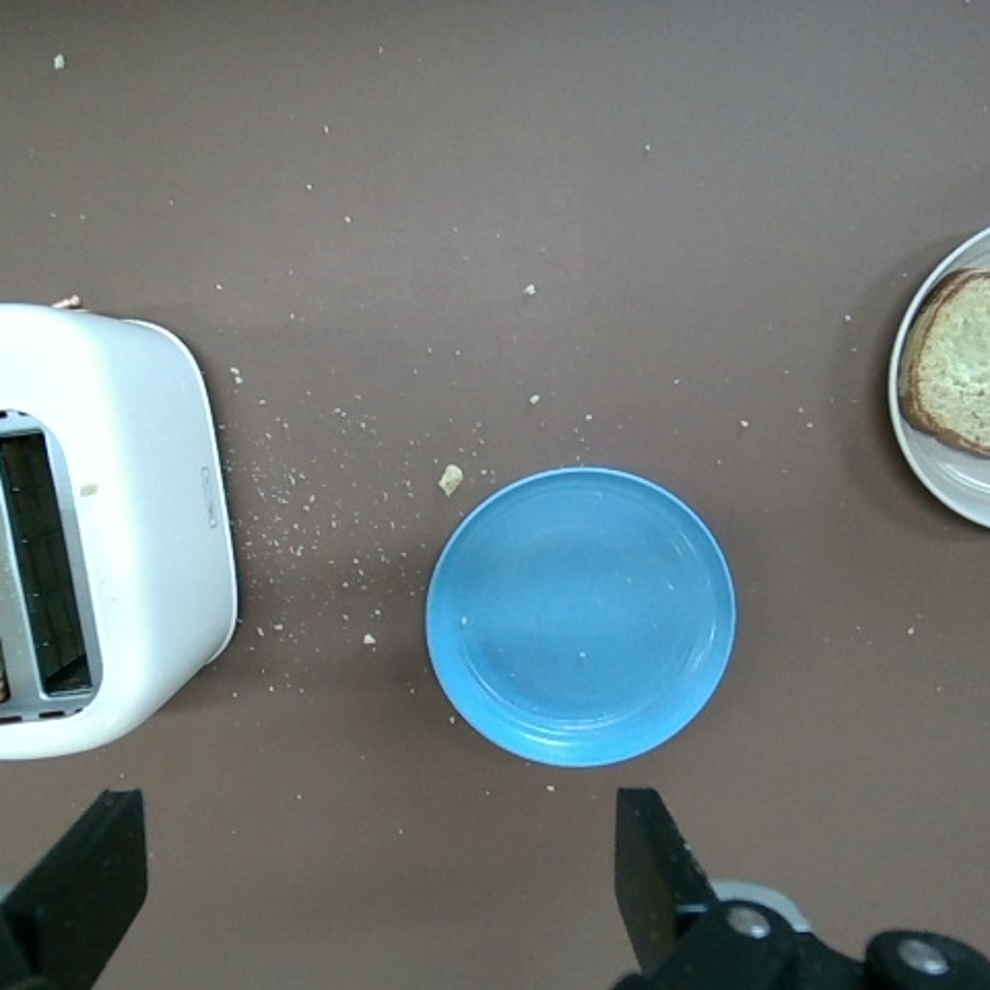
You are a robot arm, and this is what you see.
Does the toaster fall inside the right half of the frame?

no

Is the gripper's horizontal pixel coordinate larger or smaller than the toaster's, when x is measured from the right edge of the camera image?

smaller

